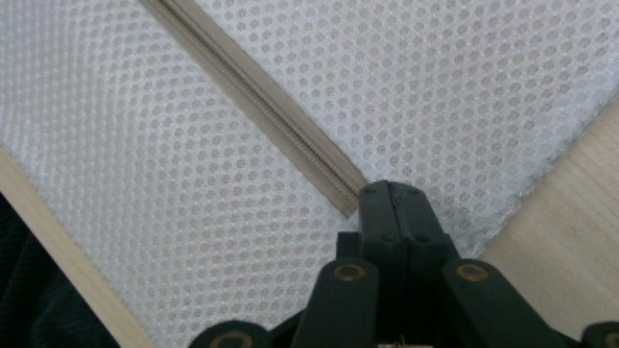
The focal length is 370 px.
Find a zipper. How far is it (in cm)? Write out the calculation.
Position in the image: (256, 93)
Opposite edges: (237, 103), (266, 74)
Apparent size = √((266 - 237)² + (103 - 74)²) = 41 px
Real size ≈ 1.2 cm
Distance from the camera = focal length × real size / apparent size = 370 × 1.2 / 41 = 10.8 cm
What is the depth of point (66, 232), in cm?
13.2
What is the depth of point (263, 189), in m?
0.104
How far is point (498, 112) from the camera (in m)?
0.095
